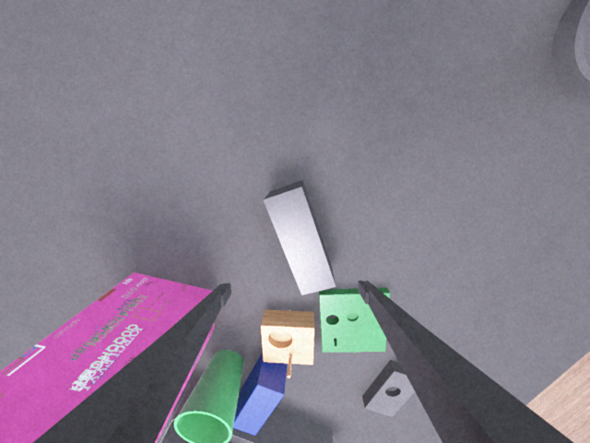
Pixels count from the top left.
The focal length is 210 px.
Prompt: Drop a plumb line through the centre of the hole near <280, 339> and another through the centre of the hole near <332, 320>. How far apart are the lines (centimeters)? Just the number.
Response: 7.0

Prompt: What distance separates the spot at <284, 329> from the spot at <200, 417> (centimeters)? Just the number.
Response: 16.8

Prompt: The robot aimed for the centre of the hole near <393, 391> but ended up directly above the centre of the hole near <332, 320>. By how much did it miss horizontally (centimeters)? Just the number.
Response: 15.4

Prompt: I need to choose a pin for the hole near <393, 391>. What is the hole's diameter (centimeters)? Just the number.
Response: 2.2

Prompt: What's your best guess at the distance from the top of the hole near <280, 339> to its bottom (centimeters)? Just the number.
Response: 1.0

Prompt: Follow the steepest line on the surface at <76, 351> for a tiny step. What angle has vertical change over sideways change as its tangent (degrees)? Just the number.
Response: 90

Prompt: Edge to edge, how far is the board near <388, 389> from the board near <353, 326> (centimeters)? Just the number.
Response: 3.1

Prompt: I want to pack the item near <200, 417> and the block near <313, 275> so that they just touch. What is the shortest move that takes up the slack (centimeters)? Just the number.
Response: 16.8

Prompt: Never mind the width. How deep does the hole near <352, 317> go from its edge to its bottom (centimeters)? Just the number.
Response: 0.4

